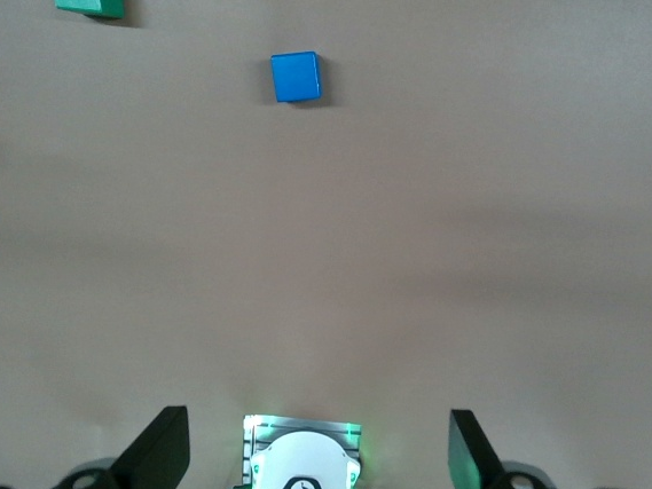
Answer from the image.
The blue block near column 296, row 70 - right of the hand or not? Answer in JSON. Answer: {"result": false}
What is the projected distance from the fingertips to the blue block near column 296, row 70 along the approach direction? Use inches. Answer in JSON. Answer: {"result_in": 14.0}
